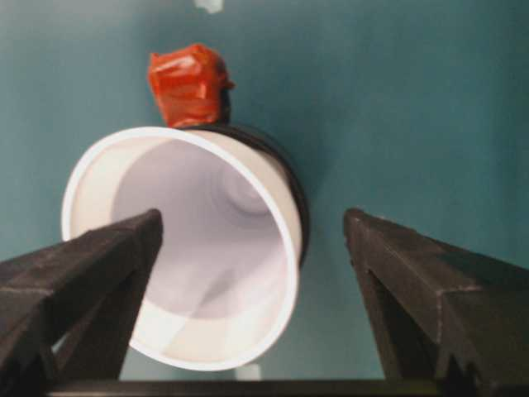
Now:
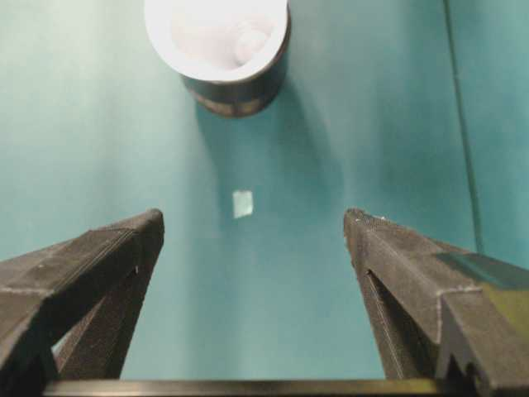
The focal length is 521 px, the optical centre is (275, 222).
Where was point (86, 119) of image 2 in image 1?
hidden
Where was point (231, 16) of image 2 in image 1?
[209, 150]
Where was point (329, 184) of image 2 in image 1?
[360, 351]
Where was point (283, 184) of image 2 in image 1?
[298, 350]
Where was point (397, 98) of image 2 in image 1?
[465, 228]
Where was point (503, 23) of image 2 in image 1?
out of view
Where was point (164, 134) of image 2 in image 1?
hidden
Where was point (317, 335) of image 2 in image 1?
out of view
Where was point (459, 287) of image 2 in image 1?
on the gripper
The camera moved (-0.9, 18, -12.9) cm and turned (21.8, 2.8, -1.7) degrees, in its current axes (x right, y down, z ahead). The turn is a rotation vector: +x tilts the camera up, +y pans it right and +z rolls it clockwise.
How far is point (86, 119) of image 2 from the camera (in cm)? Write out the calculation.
In image 1: hidden, so can't triangulate
Depth by eye ≈ 35.2 cm
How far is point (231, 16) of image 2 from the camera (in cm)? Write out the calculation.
In image 1: (209, 150)
Lens distortion: small
Without the rotation = (209, 150) rotated by (-21.8, -2.8, 1.7) degrees = (180, 349)
Disparity in y = 349 - 16 = 333 px
Pixels from centre = 349 - 222 = 127 px
Depth = (focal length · move down - pixels from centre · move ahead) / disparity = (521 · 18 - 127 · (-12.9)) / 333 = (9378 - (-1638.3)) / 333 = 11016.3 / 333 = 33.1 cm
